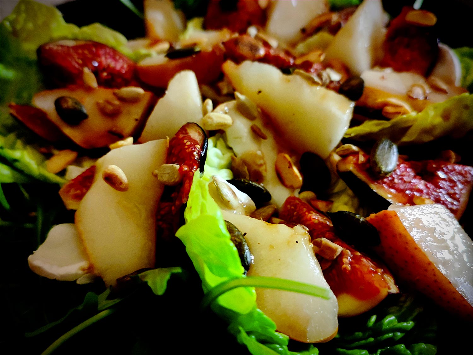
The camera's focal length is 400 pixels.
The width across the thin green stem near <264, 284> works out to 0.2cm.
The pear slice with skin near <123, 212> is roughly 1.9cm across.
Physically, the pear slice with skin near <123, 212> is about 3.6cm in length.
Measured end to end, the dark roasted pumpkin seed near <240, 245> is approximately 1.2cm.
